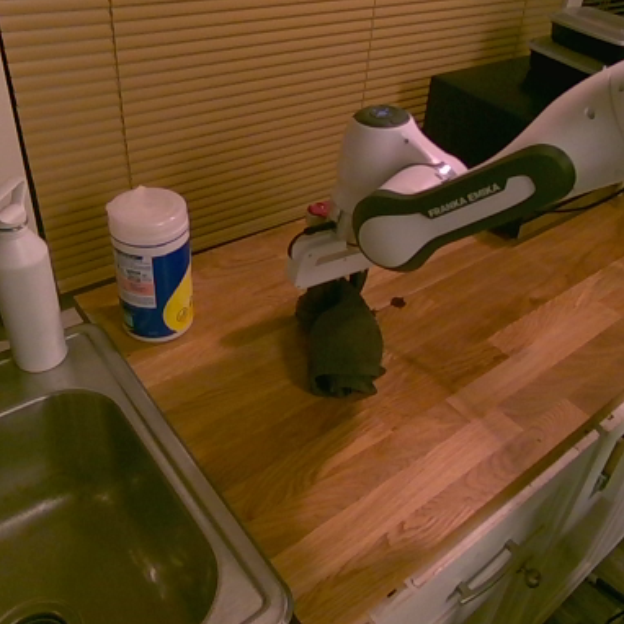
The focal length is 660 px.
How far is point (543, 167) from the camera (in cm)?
61.4
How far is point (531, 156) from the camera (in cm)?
61.7
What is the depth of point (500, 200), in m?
0.646
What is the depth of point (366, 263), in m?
0.939
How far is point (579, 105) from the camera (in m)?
0.616
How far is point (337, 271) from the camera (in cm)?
91.6
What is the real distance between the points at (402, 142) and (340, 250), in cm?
19.0
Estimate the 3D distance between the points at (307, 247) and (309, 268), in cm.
3.5
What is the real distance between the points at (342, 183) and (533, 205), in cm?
27.4
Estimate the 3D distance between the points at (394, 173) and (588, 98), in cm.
25.5
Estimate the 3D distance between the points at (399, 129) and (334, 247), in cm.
19.2
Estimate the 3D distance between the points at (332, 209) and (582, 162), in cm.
35.0
